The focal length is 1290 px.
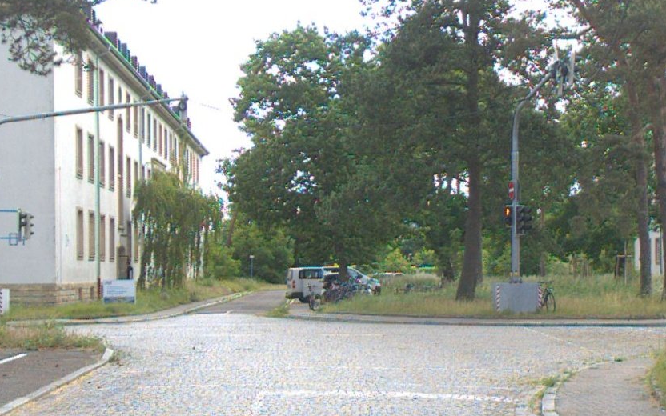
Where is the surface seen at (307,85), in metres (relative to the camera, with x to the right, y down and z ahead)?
(-1.18, -5.52, 61.45)

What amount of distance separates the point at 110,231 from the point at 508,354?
45.1 m

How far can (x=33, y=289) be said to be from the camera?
5266 centimetres

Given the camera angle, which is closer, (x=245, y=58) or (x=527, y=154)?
(x=527, y=154)

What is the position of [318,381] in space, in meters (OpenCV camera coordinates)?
(-0.20, 2.31, 18.02)

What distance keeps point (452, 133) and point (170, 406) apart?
3266 centimetres

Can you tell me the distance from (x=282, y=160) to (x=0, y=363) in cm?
3809

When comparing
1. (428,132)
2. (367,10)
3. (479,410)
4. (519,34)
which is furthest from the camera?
(367,10)

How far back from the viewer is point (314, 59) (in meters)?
63.4

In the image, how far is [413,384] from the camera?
1762 centimetres

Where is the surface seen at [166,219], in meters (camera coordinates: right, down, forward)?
(-9.17, 0.63, 71.68)

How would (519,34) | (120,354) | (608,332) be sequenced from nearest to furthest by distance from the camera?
(120,354)
(608,332)
(519,34)

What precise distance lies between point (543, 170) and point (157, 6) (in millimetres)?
22774

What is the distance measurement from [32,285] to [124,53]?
27672 millimetres

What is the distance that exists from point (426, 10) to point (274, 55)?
18.5 meters

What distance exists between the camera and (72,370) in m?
20.7

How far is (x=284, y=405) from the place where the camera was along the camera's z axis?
14.7 meters

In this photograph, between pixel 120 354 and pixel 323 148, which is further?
pixel 323 148

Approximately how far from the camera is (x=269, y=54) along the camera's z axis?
6347cm

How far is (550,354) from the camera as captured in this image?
23.9 meters

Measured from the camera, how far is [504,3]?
51.9m

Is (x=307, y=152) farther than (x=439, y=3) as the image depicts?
Yes

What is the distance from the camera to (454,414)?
14.3 metres
